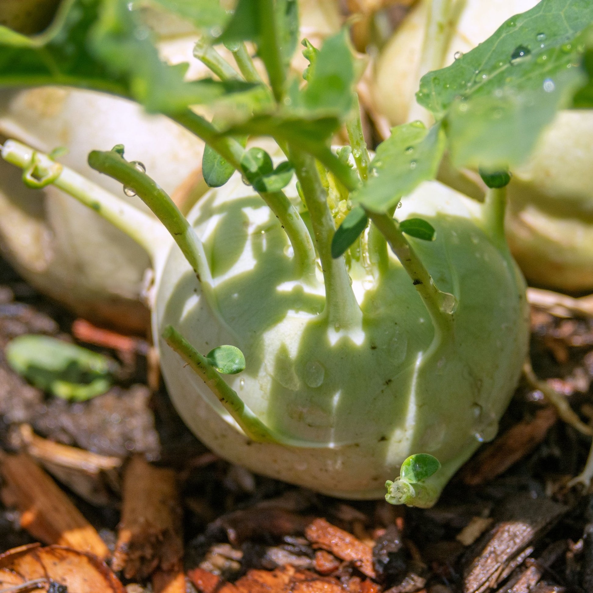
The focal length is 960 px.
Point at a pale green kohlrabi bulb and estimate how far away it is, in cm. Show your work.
Pixel: (342, 366)
Edges: (155, 328), (520, 363)
Size in pixels = √((520 − 155)² + (363 − 328)²) = 367 px
Actual size ≈ 8.2 cm
Distance from the camera = focal length × actual size ÷ size in pixels = 960 × 8.2 ÷ 367 = 21.4 cm
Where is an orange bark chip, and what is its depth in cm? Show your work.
Pixel: (341, 545)
Edges: (309, 525), (374, 569)
Size in pixels = √((374 − 309)² + (569 − 525)²) = 78 px
Actual size ≈ 1.9 cm
Distance from the camera = focal length × actual size ÷ size in pixels = 960 × 1.9 ÷ 78 = 23.4 cm
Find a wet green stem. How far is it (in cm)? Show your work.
Pixel: (324, 235)
Edges: (295, 148), (349, 328)
Size in pixels = √((349 − 295)² + (328 − 148)²) = 188 px
Actual size ≈ 3.7 cm
Distance from the camera = focal length × actual size ÷ size in pixels = 960 × 3.7 ÷ 188 = 18.9 cm
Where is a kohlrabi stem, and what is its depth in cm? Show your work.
Pixel: (165, 217)
Edges: (109, 151), (232, 334)
Size in pixels = √((232 − 109)² + (334 − 151)²) = 220 px
Actual size ≈ 4.6 cm
Distance from the camera = focal length × actual size ÷ size in pixels = 960 × 4.6 ÷ 220 = 20.1 cm
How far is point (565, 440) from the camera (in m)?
0.259
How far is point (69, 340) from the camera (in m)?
0.325
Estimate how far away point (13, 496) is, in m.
0.275
